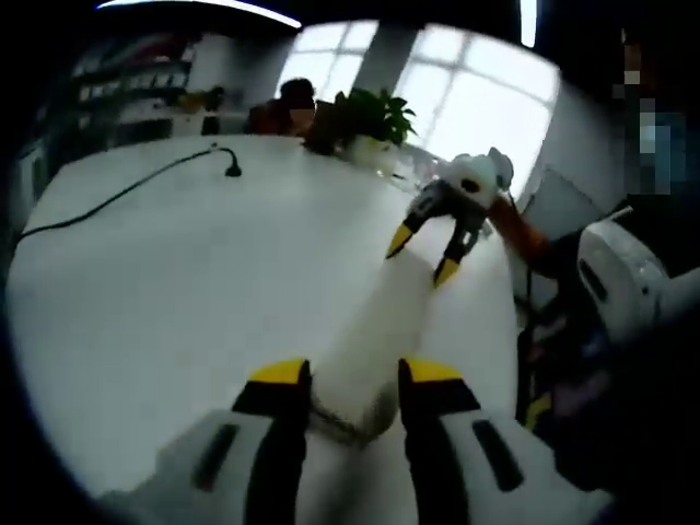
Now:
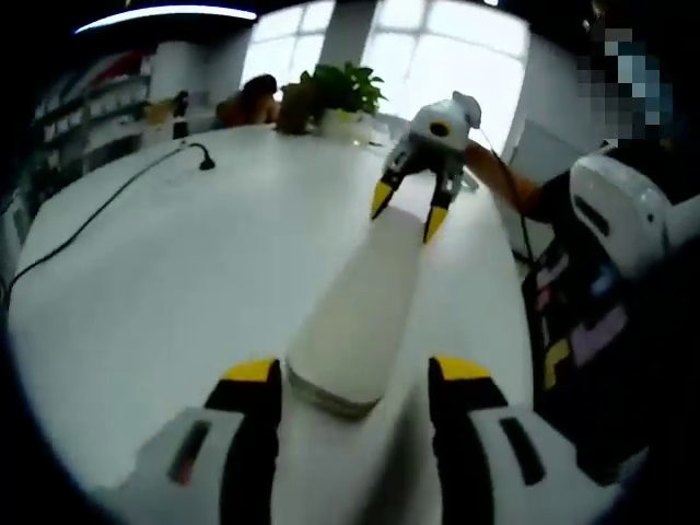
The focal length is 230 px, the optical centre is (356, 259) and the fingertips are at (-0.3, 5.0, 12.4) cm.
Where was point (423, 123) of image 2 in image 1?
[455, 177]
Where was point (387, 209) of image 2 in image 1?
[403, 251]
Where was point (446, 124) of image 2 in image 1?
[478, 182]
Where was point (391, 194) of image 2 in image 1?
[409, 236]
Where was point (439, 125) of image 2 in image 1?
[470, 182]
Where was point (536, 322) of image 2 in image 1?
[526, 373]
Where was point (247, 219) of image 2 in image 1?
[266, 237]
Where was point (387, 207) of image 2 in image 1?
[403, 249]
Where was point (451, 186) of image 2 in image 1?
[468, 239]
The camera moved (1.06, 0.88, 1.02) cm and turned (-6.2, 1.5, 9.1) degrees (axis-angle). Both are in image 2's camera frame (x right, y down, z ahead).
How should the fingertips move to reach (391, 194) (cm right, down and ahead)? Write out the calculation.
Same point in image 1: (409, 236)
Lens distortion: small
Without the rotation = (409, 236) rotated by (6.2, -1.5, -9.1) degrees = (397, 203)
Parallax in y = 203 − 194 = 9 px, too small to triangulate
Depth ≈ 28.2 cm
Right of the camera ≈ 4.4 cm
Down from the camera ≈ -8.4 cm
From the fingertips = (right, down, depth) − fingertips = (4.4, -8.4, 28.2) − (-0.3, 5.0, 12.4) = (4.7, -13.4, 15.8) cm
Between the fingers? no
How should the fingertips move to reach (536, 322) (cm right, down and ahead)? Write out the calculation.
Same point in image 1: (526, 373)
Lens distortion: too large to triangulate
Depth ≈ 19.1 cm
Right of the camera ≈ 20.1 cm
Down from the camera ≈ 7.0 cm
From the fingertips = (right, down, depth) − fingertips = (20.1, 7.0, 19.1) − (-0.3, 5.0, 12.4) = (20.4, 2.0, 6.7) cm
Between the fingers? no
